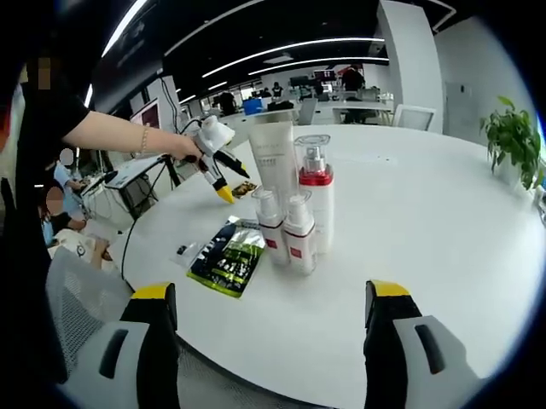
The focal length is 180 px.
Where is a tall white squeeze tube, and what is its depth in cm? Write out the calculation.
Pixel: (275, 158)
Endpoints: (257, 169), (295, 164)
Span in the image = sqrt((295 - 257)**2 + (169 - 164)**2) = 38 px
True span ~ 4.8 cm
Depth = focal length * true span / span in the image = 180 * 4.8 / 38 = 22.7 cm
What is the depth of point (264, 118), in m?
2.650
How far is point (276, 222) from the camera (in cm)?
20.4
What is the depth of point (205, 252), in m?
0.306
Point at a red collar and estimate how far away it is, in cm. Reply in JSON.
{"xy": [315, 179], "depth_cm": 18.8}
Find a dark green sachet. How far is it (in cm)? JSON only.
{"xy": [228, 258], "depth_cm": 28.2}
